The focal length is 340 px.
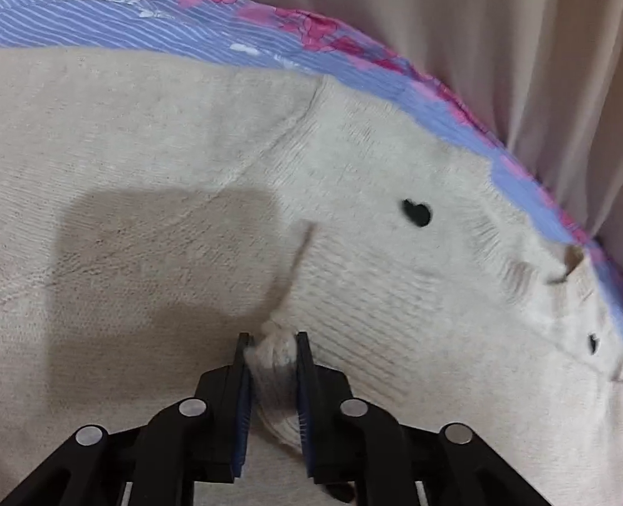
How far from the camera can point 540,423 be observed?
0.453 feet

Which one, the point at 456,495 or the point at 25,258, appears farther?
the point at 25,258

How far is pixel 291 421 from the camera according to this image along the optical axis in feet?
0.336

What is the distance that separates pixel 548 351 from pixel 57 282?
0.784 ft

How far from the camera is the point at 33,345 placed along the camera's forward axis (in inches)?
3.20

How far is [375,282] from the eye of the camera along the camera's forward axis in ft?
0.444

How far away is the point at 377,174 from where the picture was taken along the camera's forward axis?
0.523 feet

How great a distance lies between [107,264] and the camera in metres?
0.102

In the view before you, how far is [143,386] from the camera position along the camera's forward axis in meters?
0.092

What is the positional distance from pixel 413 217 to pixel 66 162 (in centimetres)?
15.5

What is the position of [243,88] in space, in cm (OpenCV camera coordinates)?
(-3.2, -8.3, 15.5)

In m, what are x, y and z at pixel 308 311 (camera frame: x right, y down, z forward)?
(-0.001, 0.021, 0.121)

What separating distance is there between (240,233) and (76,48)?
5.97 inches

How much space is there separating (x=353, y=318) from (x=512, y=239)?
12.1 centimetres

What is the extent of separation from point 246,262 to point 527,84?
0.309 m

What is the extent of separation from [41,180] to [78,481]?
114mm

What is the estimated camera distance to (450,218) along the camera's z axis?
6.54 inches

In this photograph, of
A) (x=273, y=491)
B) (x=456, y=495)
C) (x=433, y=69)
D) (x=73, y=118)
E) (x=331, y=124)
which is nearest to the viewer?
(x=456, y=495)

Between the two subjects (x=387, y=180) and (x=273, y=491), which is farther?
(x=387, y=180)

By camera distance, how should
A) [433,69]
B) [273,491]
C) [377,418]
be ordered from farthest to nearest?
[433,69] → [273,491] → [377,418]

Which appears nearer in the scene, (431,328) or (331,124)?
(431,328)

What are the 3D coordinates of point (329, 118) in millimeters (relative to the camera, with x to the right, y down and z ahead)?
(10, -67, 163)

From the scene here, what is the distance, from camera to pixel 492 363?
0.141 m
